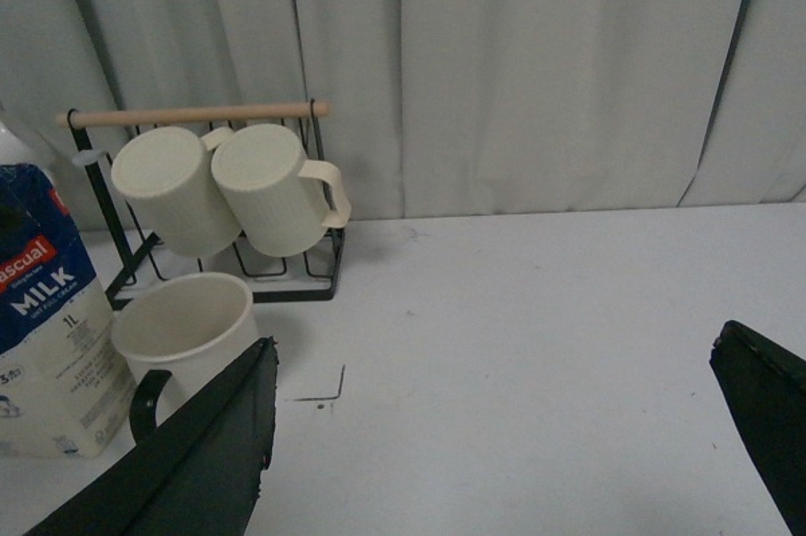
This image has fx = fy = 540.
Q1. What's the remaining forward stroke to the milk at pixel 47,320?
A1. 18 cm.

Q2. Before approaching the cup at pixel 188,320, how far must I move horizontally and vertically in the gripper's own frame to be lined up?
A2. 20 cm left, 21 cm down.

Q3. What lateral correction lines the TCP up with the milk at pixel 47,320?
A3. 25 cm left.

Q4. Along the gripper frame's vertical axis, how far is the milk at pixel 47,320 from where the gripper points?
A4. 15 cm down.

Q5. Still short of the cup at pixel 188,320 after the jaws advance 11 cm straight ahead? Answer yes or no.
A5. Yes.

